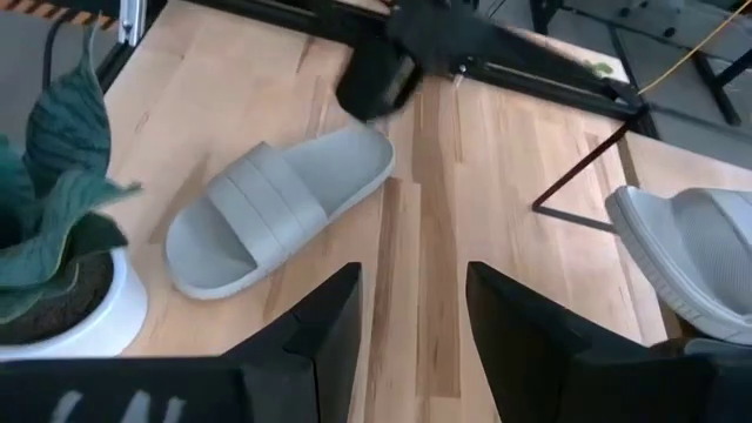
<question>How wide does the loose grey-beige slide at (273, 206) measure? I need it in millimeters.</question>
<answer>100mm</answer>
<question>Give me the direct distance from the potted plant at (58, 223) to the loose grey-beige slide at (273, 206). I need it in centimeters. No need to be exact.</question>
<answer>18cm</answer>
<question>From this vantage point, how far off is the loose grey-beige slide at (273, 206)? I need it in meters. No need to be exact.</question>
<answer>0.33m</answer>
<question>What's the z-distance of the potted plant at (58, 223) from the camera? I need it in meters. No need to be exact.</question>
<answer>0.15m</answer>
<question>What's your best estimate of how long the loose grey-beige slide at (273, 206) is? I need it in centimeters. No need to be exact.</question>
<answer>25cm</answer>
